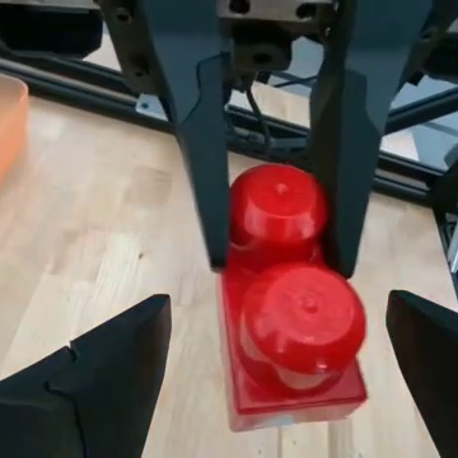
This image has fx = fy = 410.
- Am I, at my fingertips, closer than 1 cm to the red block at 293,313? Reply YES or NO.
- NO
